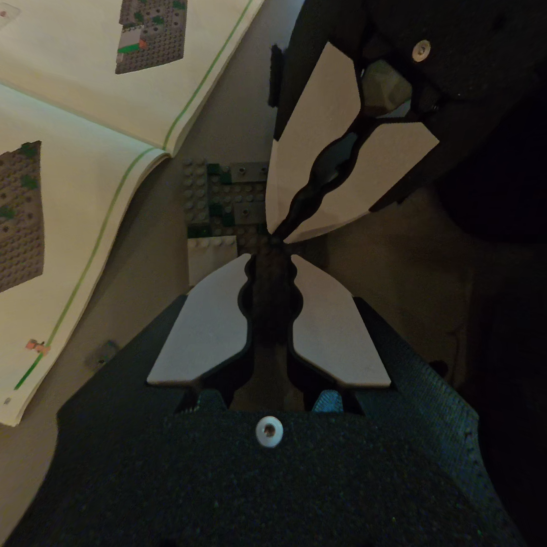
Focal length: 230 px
Measured in 3D, the distance from the open instruction booklet @ (74, 177) to the grey studded Lego baseplate @ (245, 192) is 4.2 in.
Measured in 3D, the distance from pixel (541, 173) to the white sloped brick @ (213, 257) is 10.0 in.
Measured in 3D, the distance from pixel (133, 308) to pixel (3, 38) is 9.1 in.
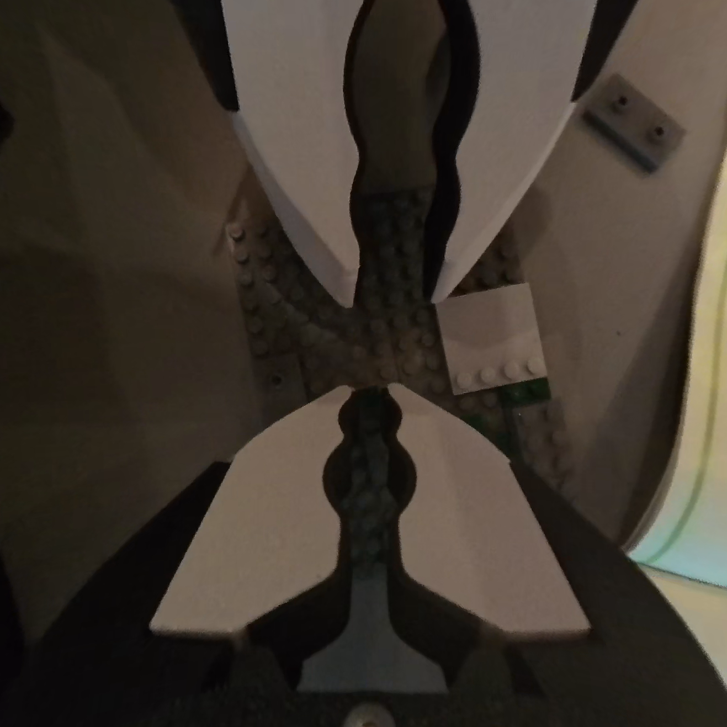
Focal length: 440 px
Measured in 3D, the distance from the white brick @ (494, 343) to pixel (133, 42) is 6.4 in.
Measured in 3D, the distance from pixel (509, 340) to pixel (138, 2) is 6.8 in.
Measured in 3D, the distance from pixel (656, 263) to pixel (35, 152) is 8.6 in.
